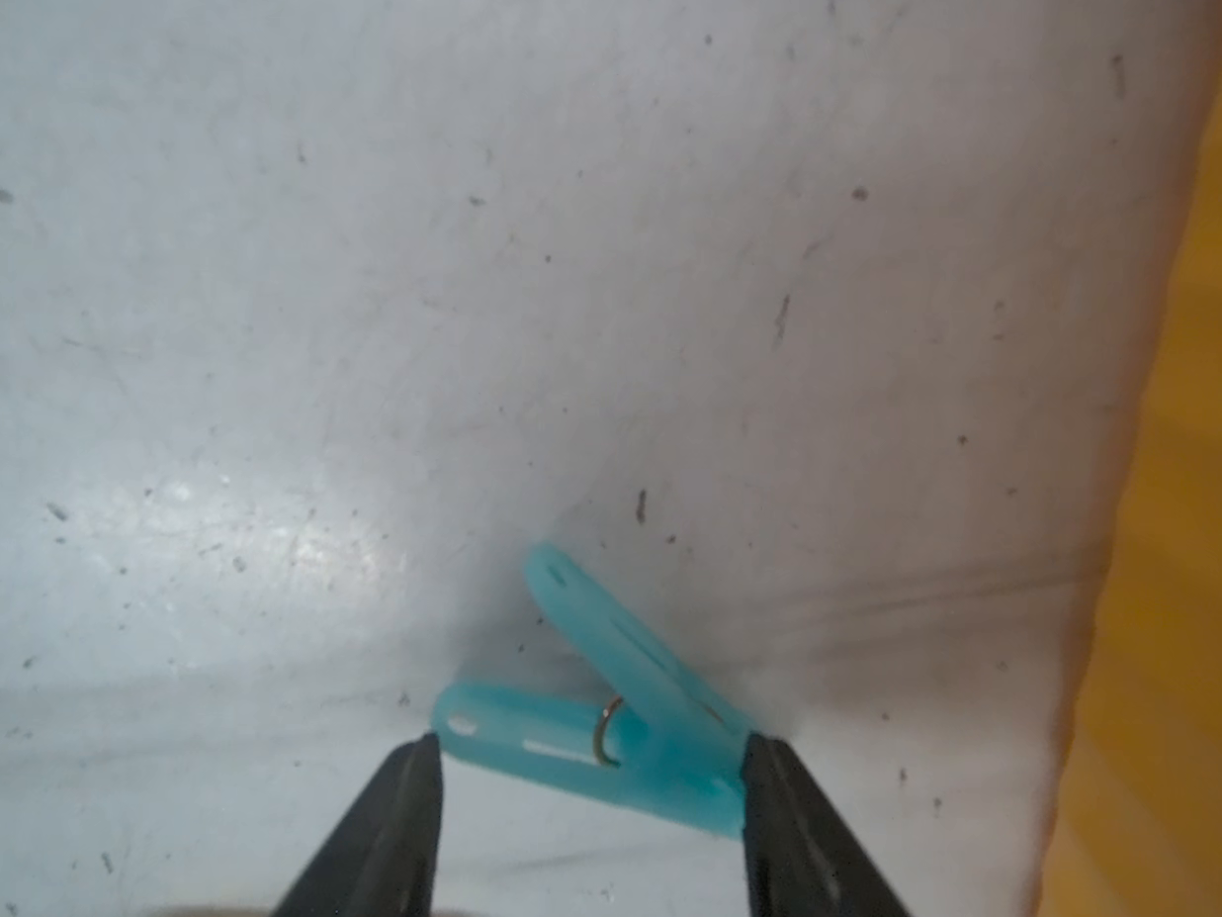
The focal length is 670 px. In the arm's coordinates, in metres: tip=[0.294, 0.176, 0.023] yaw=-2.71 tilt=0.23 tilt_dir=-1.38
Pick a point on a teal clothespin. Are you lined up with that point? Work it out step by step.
Teal clothespin: pixel (654, 691)
Where the gripper would land: (597, 738)
Offset right in the image ≈ 0.009 m
Offset up in the image ≈ 0.007 m
Image right, in the arm's axes = (cos(yaw), sin(yaw)) = (cos(-2.71), sin(-2.71)) = (-0.908, -0.418)
Image up, in the arm's axes = (-sin(yaw), cos(yaw)) = (0.418, -0.908)
Move = offset right × image right + offset up × image up = 0.009 × (-0.908, -0.418) + 0.007 × (0.418, -0.908) = (-0.005, -0.010) m
Goal = tip + move = (0.294, 0.176) + (-0.005, -0.010) = (0.289, 0.166) m
Distance to move = √((-0.005)² + (-0.010)²) = 0.011 m
Lined up (within 0.02 m)? 0.011 < 0.02, so yes
